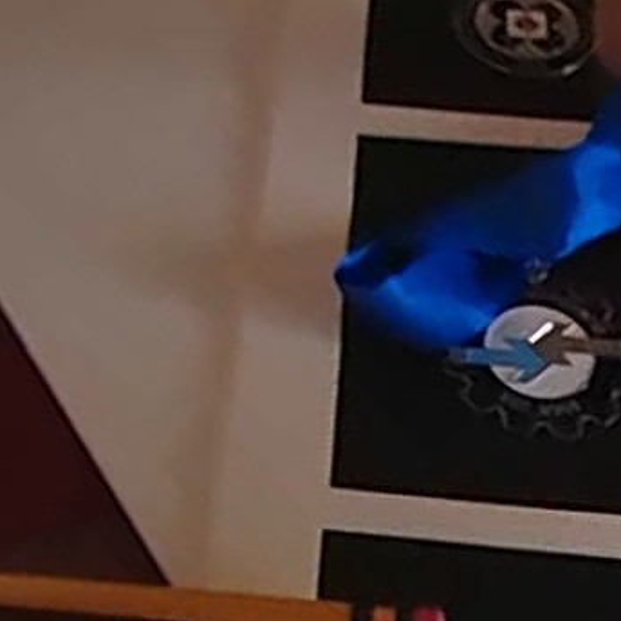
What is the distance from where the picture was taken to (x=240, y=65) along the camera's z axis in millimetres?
380

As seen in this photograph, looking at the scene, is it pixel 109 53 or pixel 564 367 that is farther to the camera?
pixel 109 53

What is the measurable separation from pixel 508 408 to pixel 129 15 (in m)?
0.179

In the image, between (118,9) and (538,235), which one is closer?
(538,235)

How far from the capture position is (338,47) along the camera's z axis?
1.274ft

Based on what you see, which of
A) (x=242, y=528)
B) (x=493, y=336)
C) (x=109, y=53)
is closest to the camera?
(x=242, y=528)

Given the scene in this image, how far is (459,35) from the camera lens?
38.9 centimetres

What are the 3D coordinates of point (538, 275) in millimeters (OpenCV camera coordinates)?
(62, -10, 329)

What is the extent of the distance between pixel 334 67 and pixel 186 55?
0.047 meters

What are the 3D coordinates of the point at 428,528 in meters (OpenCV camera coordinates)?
(0.028, 0.051, 0.290)

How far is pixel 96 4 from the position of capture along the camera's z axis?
1.247 feet

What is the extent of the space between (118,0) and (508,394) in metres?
0.181

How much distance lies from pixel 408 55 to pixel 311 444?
0.473 feet

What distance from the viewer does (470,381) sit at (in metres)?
0.311

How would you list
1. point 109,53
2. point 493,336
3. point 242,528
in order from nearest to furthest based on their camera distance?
1. point 242,528
2. point 493,336
3. point 109,53

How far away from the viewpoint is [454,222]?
324 millimetres

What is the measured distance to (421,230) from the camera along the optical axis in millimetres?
321

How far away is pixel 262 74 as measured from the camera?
0.378 metres

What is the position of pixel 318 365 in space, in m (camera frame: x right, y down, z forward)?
(0.002, 0.014, 0.313)

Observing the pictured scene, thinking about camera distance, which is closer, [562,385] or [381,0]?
[562,385]

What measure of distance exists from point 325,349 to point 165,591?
77mm

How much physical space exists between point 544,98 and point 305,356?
12.2 cm

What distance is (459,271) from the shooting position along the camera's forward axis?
0.319 metres
